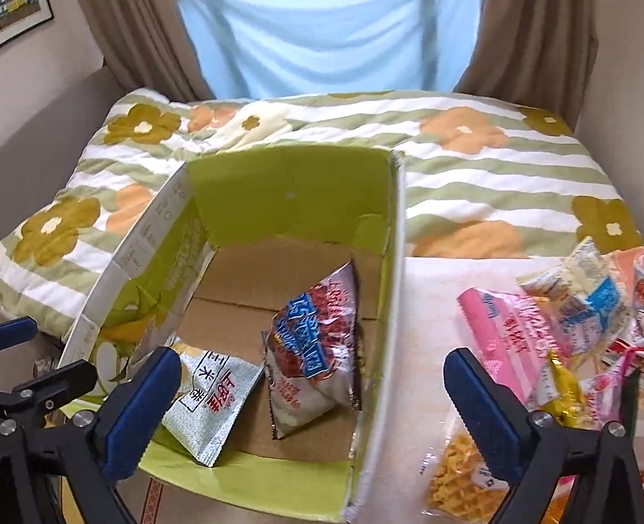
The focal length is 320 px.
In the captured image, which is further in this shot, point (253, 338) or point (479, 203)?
point (479, 203)

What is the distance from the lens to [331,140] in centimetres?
87.1

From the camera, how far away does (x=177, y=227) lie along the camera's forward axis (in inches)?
12.02

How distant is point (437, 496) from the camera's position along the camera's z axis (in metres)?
0.183

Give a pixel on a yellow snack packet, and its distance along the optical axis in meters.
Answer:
(462, 481), 0.181 meters

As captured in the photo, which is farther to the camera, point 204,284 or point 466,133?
point 466,133

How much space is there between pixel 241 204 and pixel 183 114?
3.216 feet

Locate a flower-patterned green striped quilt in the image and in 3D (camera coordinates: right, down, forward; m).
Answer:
(462, 164), at (0.363, -0.249, 0.722)

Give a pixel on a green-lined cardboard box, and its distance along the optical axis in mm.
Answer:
[293,199], 340 mm

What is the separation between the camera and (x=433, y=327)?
28.7cm

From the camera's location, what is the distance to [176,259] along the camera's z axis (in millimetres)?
306

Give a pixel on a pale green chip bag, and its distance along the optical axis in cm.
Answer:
[206, 404], 21.2 cm

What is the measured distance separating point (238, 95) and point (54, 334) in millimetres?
1231

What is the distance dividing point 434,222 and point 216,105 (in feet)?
3.363

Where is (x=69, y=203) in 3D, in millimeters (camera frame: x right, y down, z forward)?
(-798, -187, 744)

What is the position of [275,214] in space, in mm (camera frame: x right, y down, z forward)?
(-54, -54, 356)

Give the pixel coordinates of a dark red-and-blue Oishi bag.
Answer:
[314,352]

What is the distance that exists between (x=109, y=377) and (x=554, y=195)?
897mm

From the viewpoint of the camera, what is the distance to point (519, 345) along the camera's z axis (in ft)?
0.689

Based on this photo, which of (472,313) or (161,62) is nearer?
(472,313)

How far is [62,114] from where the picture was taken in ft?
2.675

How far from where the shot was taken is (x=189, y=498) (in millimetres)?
203
